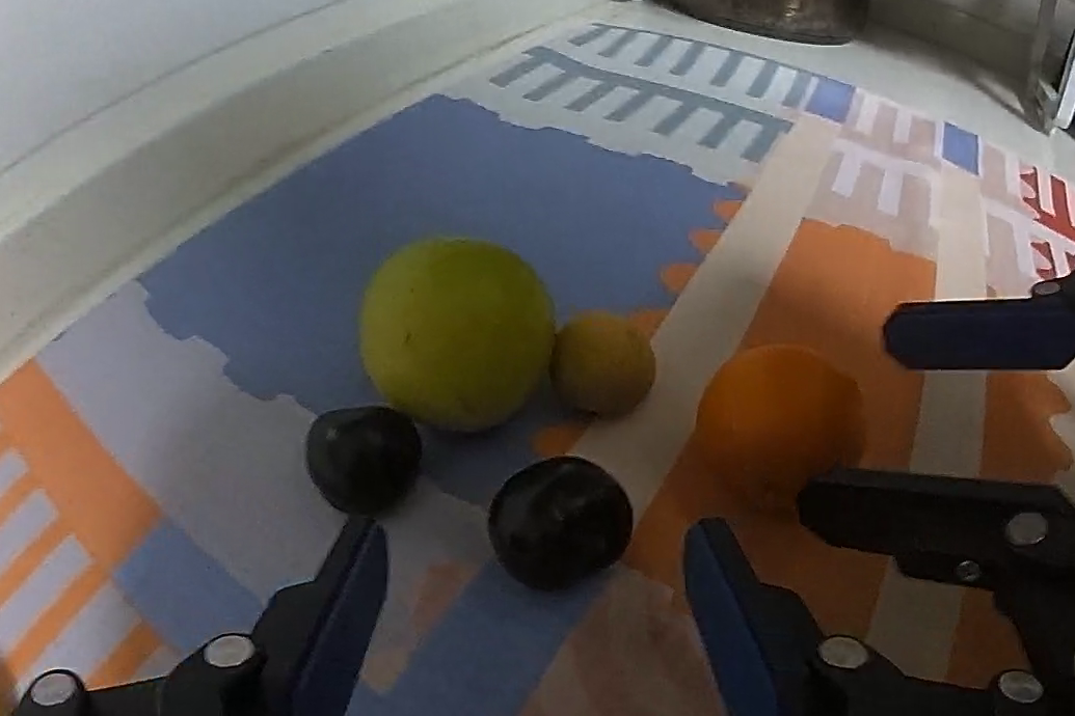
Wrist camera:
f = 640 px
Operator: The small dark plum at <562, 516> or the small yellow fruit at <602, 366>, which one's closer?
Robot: small dark plum
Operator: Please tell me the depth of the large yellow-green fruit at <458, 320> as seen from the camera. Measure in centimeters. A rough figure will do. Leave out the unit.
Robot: 14
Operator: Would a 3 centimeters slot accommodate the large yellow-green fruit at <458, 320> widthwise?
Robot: No.
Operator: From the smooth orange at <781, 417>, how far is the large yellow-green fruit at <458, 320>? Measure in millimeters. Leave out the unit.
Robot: 74
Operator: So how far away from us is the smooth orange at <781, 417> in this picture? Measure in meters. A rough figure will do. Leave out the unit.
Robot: 0.13
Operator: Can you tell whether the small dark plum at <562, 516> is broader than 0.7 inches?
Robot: Yes.
